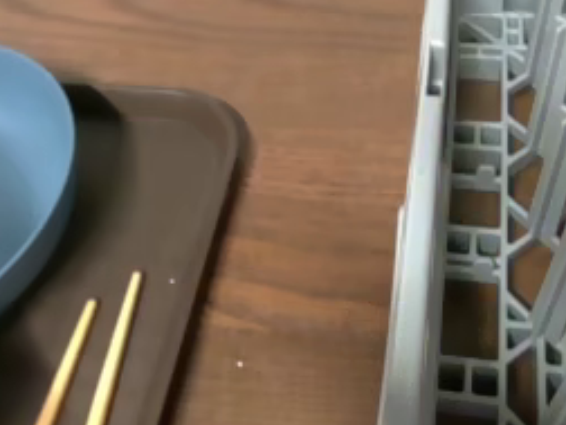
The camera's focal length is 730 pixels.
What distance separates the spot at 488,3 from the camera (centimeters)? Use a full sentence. From where the picture was taken, the spot at 488,3 is about 41.8 cm away.
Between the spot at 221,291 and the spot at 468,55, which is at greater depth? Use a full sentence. Between the spot at 221,291 and the spot at 468,55, the object deeper in the scene is the spot at 468,55.
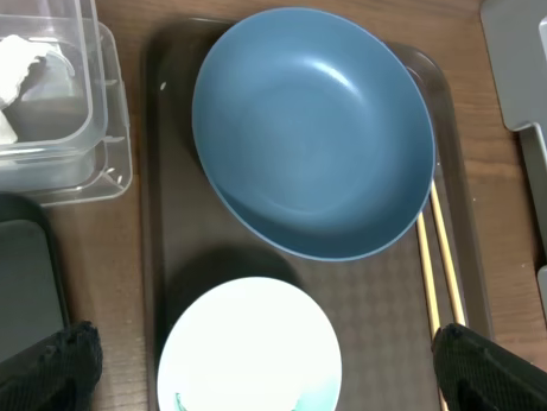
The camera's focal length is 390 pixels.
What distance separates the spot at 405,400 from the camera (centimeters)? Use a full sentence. From where the picture was taken, the spot at 405,400 is about 32.5 cm away.
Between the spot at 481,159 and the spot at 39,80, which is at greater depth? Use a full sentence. Between the spot at 481,159 and the spot at 39,80, the object deeper in the scene is the spot at 481,159.
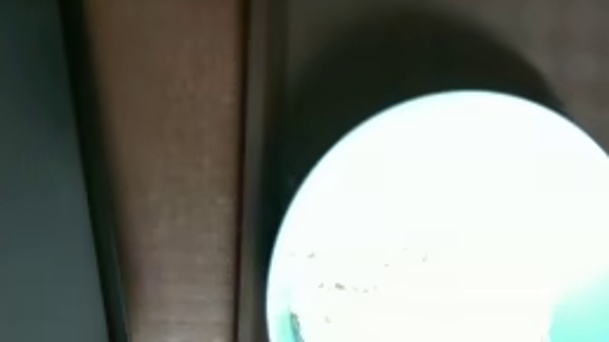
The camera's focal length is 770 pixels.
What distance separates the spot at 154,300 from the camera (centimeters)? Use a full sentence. From where the picture was taken, the spot at 154,300 is about 25.6 cm away.
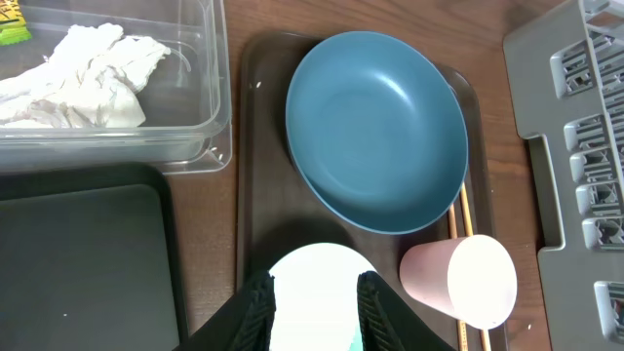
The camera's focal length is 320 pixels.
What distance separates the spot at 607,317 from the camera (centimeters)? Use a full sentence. From where the picture was taken, the spot at 607,317 is about 35.1 cm away.
